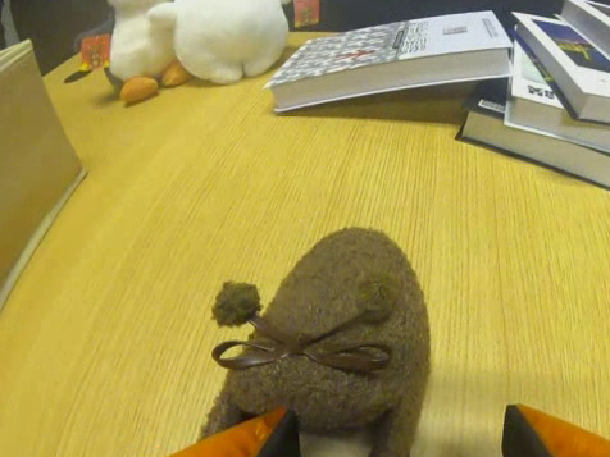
Along the viewing direction, how far away is the spot at (336, 360) (centimetres)? Return JSON. -> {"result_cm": 16.2}
From the camera, how far is the wooden table at (593, 291) (centimetres)? Return JSON. -> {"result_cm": 23.3}
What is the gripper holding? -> Nothing visible.
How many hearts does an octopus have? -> An octopus has three hearts.
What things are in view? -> Fuzzy brown item, books, white plush toys, wooden table, orange-and-black gripper tips.
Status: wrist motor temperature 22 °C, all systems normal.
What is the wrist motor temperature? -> The wrist motor temperature is 22 °C.
Please give distance of the wooden table at (593, 291) from the spot at (142, 23). (in centimetres) Return JSON. -> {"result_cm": 57.7}
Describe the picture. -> A fuzzy brown item with a bow and pom-poms lies on a light wooden table, with books and white plush toys behind it.
